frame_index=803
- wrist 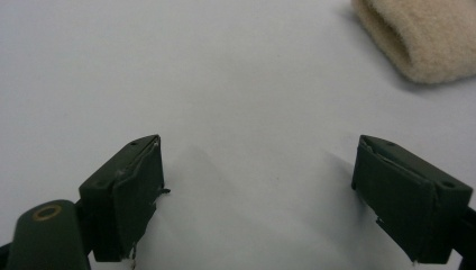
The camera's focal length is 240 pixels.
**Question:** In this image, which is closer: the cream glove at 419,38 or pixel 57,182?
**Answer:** pixel 57,182

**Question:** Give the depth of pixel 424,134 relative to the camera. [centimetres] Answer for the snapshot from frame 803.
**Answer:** 12.0cm

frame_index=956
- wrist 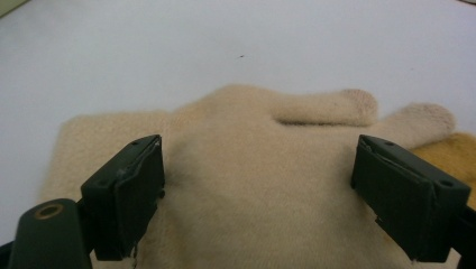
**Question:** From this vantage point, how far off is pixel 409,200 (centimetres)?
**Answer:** 6.4cm

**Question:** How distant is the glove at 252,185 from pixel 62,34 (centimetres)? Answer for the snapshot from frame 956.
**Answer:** 17.2cm

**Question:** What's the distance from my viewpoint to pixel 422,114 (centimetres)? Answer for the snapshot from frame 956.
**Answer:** 10.8cm

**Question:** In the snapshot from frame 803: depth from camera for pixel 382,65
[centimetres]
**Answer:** 14.1cm

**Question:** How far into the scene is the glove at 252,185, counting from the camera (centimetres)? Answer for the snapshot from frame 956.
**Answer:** 8.5cm

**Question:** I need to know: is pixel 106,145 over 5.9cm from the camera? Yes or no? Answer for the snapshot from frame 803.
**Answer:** yes

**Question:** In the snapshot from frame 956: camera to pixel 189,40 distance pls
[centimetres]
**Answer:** 16.2cm

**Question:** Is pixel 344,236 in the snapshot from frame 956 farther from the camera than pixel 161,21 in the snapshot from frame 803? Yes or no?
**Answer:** no

